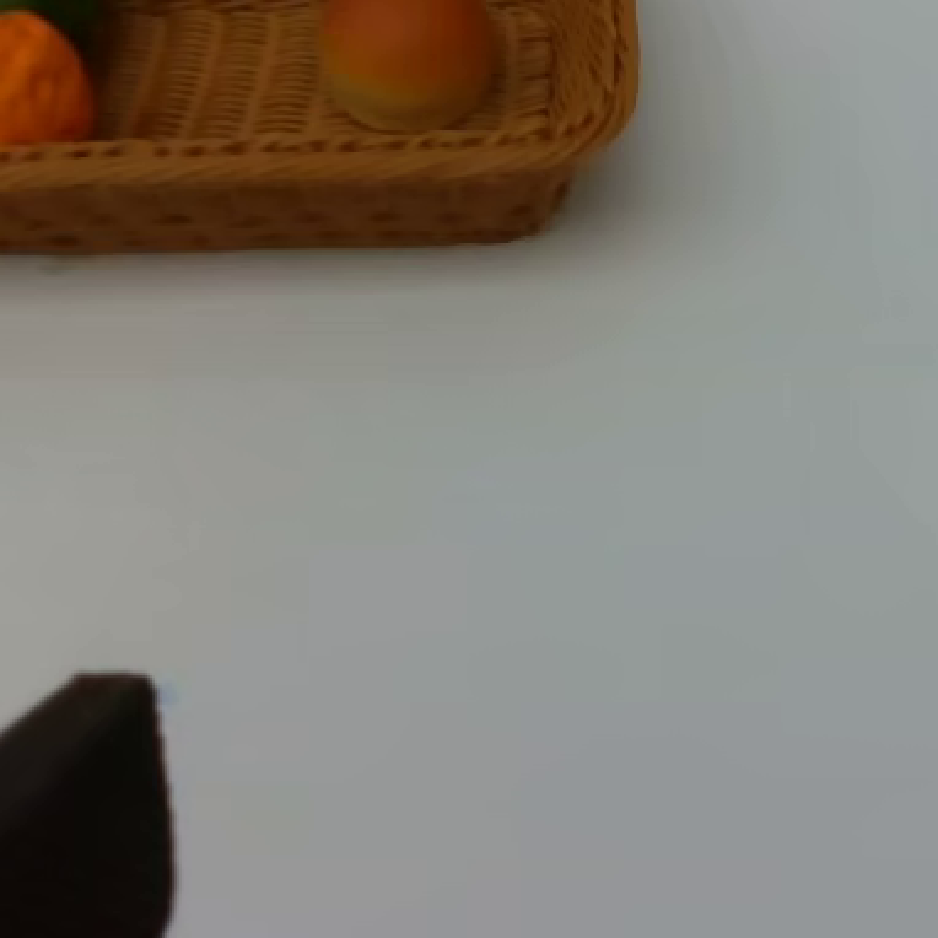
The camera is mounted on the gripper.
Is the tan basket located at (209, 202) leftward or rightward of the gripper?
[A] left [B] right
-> [A]
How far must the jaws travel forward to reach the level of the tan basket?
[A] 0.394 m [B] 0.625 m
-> [A]
